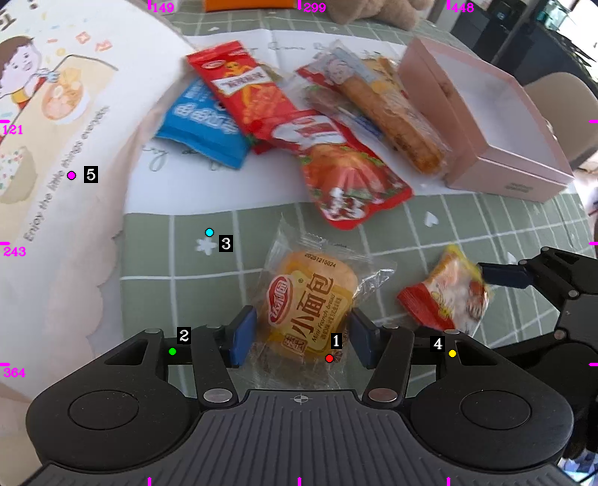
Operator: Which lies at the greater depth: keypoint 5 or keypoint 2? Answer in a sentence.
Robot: Measured from the camera, the farther of keypoint 5 and keypoint 2 is keypoint 5.
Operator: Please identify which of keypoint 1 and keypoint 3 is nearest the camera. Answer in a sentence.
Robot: In this photo, of keypoint 1 and keypoint 3, the one closer to the camera is keypoint 1.
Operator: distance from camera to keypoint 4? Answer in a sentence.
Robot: Keypoint 4 appears at a camera distance of 7.4 centimetres.
